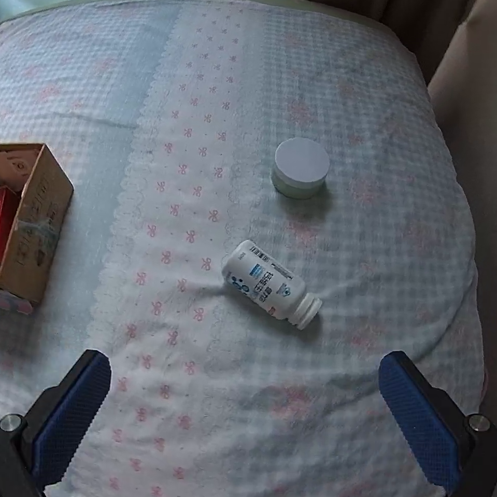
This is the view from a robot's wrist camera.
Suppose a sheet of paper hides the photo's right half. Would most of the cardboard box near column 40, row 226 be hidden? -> no
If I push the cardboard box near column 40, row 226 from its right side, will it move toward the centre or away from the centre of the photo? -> away from the centre
